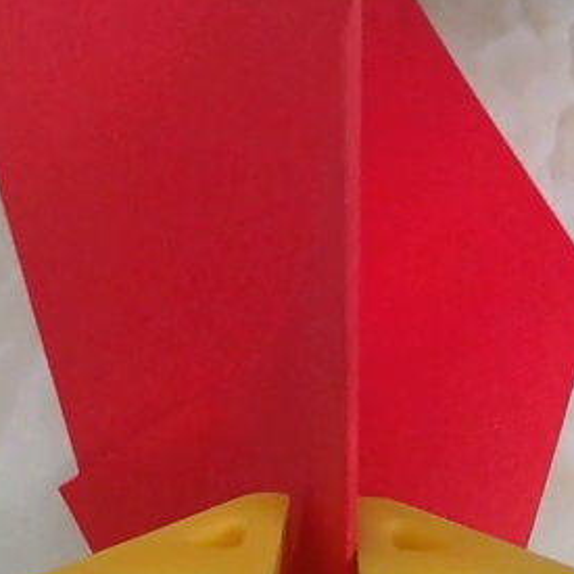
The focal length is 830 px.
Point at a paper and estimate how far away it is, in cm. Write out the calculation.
Position in the image: (168, 72)
Edge pixels: (44, 342), (494, 127)
Size in the image = sqrt((494 - 44)^2 + (342 - 127)^2) = 499 px
Real size ≈ 9.4 cm
Distance = focal length * real size / size in the image = 830 * 9.4 / 499 = 15.6 cm
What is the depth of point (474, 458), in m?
0.134
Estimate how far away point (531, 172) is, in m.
0.160
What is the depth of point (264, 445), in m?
0.129
